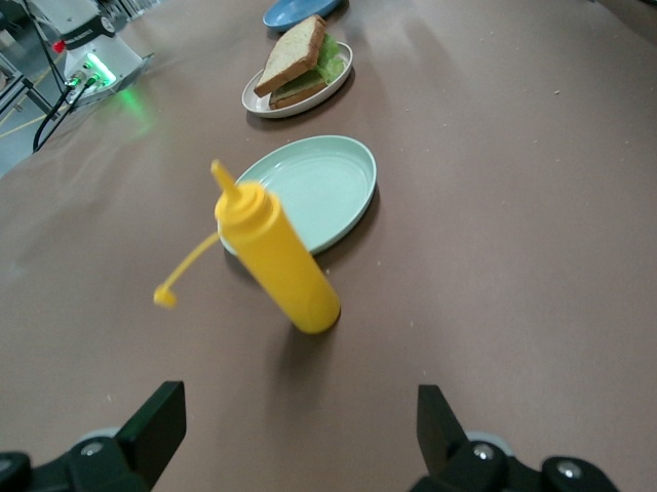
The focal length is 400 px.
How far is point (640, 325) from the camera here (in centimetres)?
27.1

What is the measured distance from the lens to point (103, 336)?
0.458 m

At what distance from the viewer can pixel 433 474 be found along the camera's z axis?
0.405 ft

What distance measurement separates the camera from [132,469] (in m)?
0.112

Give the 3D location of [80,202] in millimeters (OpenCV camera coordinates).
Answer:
(-443, -80, 697)

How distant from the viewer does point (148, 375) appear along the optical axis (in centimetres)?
39.7

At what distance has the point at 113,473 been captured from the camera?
3.73 inches

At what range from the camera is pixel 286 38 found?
0.677 m

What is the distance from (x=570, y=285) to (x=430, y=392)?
226 millimetres

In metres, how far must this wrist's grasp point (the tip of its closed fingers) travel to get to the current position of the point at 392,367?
0.165

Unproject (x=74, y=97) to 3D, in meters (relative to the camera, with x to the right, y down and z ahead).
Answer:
(-0.680, -0.398, 1.042)

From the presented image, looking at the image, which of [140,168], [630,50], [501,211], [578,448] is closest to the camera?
[578,448]

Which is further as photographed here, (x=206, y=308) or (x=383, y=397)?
(x=206, y=308)

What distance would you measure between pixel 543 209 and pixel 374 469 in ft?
0.859

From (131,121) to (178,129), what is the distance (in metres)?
0.190

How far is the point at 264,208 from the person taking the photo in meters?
0.258

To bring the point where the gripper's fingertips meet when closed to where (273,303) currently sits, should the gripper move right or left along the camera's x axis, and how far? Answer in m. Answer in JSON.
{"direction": "left", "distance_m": 0.047}

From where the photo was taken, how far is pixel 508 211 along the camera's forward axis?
36.8 cm

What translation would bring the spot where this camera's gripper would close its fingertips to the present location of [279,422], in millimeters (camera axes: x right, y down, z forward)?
(-30, 81, 153)

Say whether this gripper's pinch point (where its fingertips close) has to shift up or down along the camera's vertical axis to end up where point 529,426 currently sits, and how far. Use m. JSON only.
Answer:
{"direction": "down", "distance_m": 0.057}

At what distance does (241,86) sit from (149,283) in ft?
1.487

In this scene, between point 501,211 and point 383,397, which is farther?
point 501,211

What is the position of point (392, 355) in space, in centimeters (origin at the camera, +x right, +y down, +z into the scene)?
(5.0, 8.7, 32.0)

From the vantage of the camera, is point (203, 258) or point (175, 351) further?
point (203, 258)

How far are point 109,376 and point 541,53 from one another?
0.638 metres

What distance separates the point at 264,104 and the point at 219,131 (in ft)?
0.301

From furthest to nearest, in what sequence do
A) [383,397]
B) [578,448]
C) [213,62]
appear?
[213,62] → [383,397] → [578,448]
